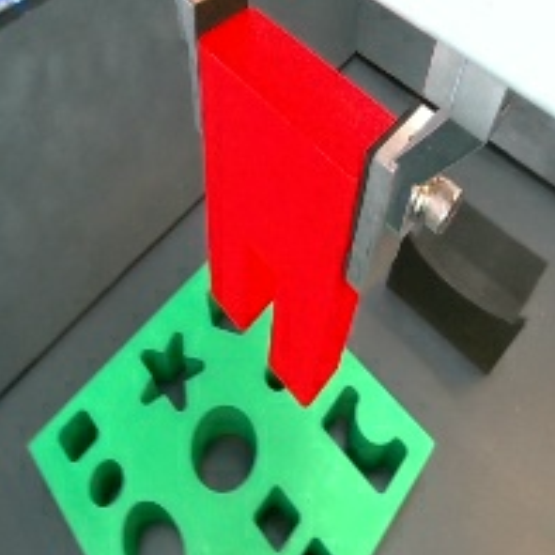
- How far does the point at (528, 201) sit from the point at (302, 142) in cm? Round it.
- 51 centimetres.
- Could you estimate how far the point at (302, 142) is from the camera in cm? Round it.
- 12 centimetres.
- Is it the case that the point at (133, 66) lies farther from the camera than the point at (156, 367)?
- Yes.
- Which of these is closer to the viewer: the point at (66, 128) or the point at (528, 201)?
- The point at (66, 128).
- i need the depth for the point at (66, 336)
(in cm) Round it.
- 43 centimetres.
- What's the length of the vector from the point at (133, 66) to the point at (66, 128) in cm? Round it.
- 9 centimetres.
